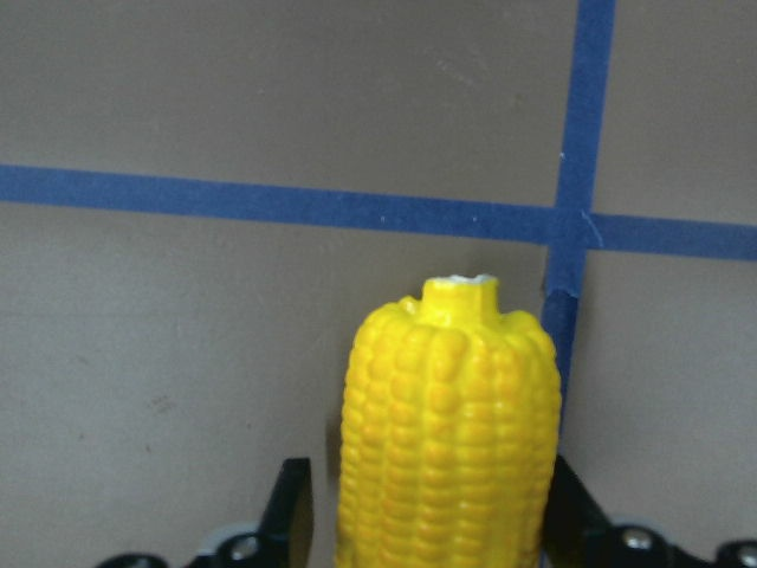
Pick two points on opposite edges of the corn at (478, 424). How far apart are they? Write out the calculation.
Physical size ≈ 4.8 cm
Edges: (342, 418), (557, 428)
Apparent size = √((557 − 342)² + (428 − 418)²) = 215 px
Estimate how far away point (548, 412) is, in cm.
11.8
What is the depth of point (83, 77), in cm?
14.5
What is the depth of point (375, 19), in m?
0.143
